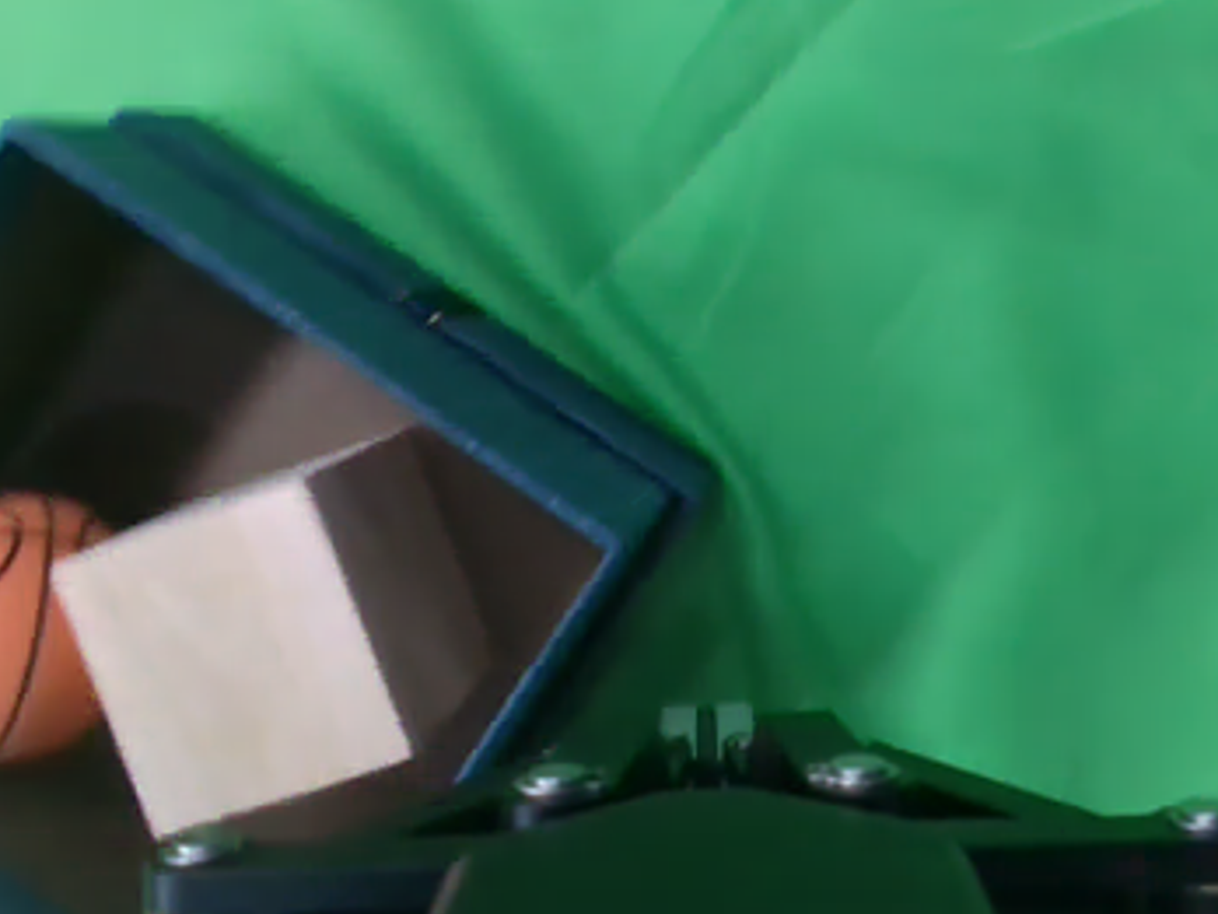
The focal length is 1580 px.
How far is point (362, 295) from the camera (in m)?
0.335
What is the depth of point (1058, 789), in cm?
36.1
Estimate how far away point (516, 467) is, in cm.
29.7
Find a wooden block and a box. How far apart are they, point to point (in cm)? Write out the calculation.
Wooden block: at (278, 625), depth ≈ 31.5 cm
Box: at (169, 334), depth ≈ 37.8 cm
Difference in the image plane ≈ 7.2 cm
Depth difference = 37.8 − 31.5 = 6.3 cm
Straight-line distance = √(difference in the image plane² + depth difference²) = √(7.2² + 6.3²) = 9.6 cm
